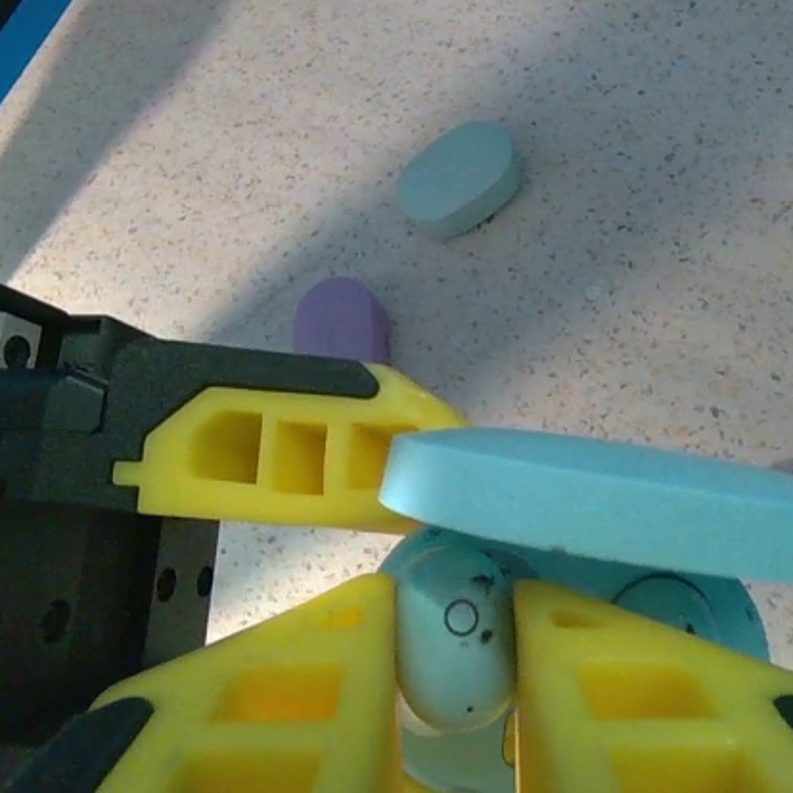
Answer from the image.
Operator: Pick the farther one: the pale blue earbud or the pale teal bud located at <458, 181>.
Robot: the pale teal bud
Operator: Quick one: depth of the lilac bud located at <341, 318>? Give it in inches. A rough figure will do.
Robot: 13 inches
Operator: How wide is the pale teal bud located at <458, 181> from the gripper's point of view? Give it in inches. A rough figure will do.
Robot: 2 inches
